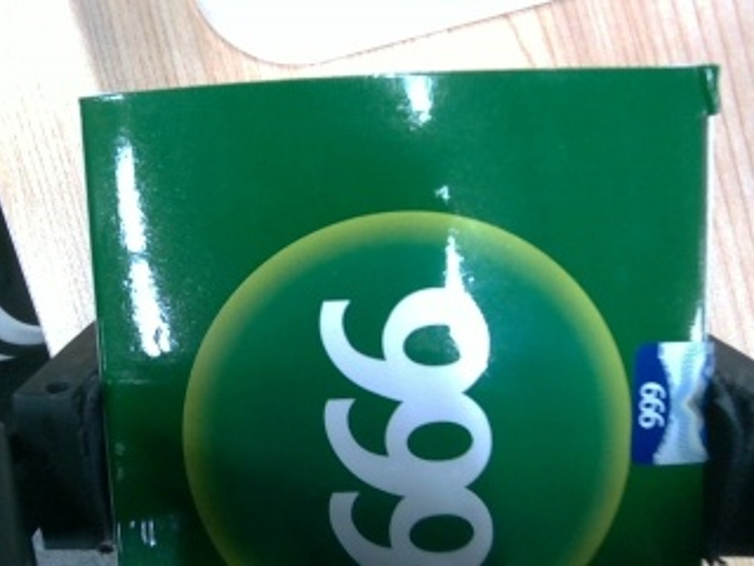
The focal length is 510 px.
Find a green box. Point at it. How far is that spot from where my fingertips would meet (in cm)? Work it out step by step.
Where the fingertips would meet: pixel (374, 312), depth ≈ 11.2 cm
Green box: pixel (401, 293), depth ≈ 6.4 cm
Forward = object depth - fingertip depth = 6.4 - 11.2 = -4.8 cm
Right of the fingertips ≈ 0.0 cm
Down from the fingertips ≈ -0.5 cm
Distance = sqrt(forward^2 + right^2 + down^2) = sqrt((-4.8)^2 + 0.0^2 + (-0.5)^2) = 4.8 cm
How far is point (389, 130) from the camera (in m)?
0.062
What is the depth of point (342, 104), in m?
0.062
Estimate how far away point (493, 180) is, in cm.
6.3
